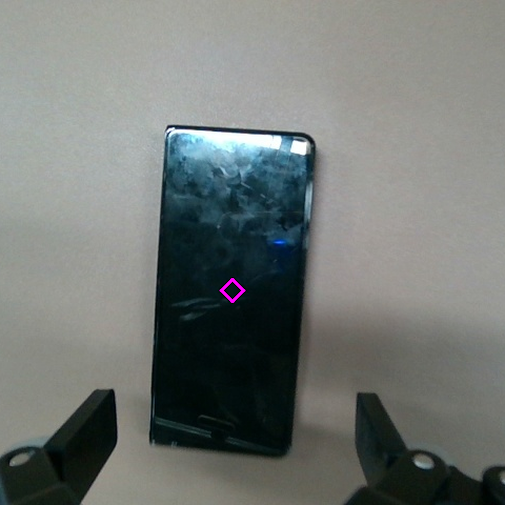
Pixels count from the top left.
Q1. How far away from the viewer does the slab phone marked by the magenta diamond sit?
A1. 0.192 metres

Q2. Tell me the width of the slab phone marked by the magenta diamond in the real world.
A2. 0.070 metres

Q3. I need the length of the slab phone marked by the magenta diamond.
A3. 0.152 metres

